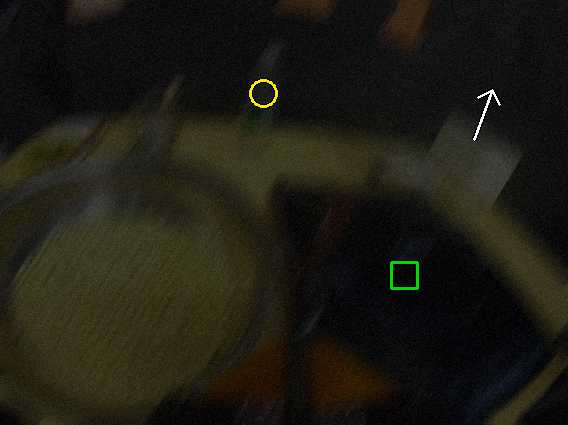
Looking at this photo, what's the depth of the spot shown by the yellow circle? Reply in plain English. The camera sees the spot shown by the yellow circle at a depth of 39.9 cm.
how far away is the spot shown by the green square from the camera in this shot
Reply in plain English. The depth of the spot shown by the green square is 21.6 cm.
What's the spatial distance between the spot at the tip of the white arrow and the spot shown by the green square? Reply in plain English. The direct distance between the spot at the tip of the white arrow and the spot shown by the green square works out to 101.7 cm.
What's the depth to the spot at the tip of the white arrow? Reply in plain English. Looking through the camera, the spot at the tip of the white arrow is about 65.9 cm away.
